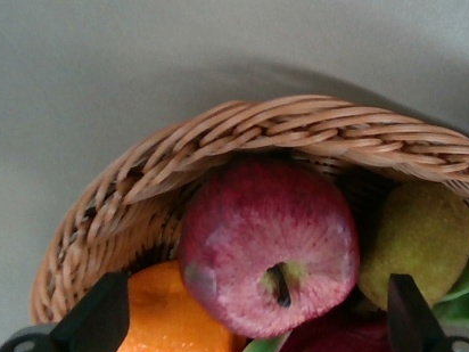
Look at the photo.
Query: Would a sideways shift to the camera's left take the gripper toward or away from the yellow-green round fruit seen at (422, 232)?
Result: Away from.
Query: If the wrist camera rolled 180 degrees about its lens axis, on which side of the yellow-green round fruit seen at (422, 232) would the apple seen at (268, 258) appear, right or left?
Result: Right.
